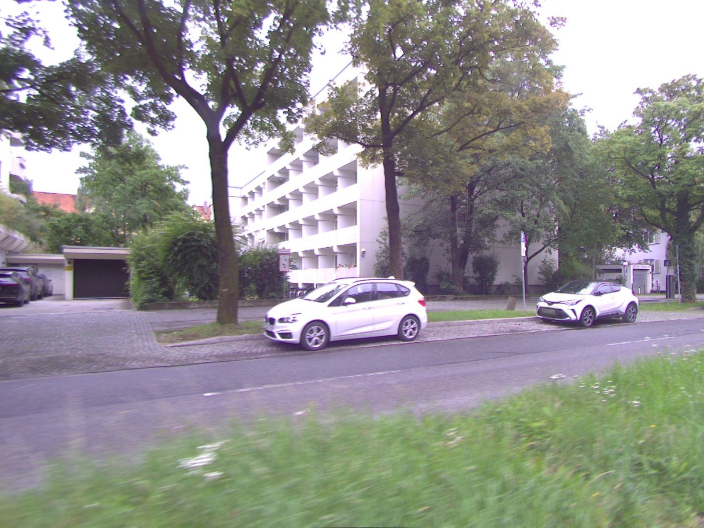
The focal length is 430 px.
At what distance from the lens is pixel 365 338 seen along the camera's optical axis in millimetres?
10959

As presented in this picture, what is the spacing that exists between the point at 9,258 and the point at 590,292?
3677 cm

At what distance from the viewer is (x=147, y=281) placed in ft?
72.4

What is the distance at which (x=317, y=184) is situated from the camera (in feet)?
112

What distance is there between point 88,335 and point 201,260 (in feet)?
25.4

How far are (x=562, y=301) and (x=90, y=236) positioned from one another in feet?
149

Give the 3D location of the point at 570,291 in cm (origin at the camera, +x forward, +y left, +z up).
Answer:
(1488, -765, -91)

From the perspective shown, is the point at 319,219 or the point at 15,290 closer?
the point at 15,290

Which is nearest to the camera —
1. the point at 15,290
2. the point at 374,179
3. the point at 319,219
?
the point at 15,290

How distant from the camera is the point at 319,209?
33696 millimetres

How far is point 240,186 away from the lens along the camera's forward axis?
6055 centimetres

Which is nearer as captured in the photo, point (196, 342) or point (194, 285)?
point (196, 342)

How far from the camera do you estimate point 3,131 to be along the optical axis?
13.5 meters

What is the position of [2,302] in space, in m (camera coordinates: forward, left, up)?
(19.84, 15.50, -1.62)

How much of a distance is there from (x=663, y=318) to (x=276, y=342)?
13.9 metres

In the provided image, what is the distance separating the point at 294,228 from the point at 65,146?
25785 mm

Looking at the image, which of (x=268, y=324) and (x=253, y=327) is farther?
(x=253, y=327)

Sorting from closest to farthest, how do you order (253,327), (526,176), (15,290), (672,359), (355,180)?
(672,359), (253,327), (15,290), (526,176), (355,180)

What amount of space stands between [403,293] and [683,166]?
18.4 meters

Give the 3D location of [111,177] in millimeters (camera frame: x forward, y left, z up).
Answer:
(44068, 23832, 8252)

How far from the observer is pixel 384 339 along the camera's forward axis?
10.9 meters

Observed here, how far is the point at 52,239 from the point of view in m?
43.9

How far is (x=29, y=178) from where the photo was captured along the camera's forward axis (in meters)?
53.0
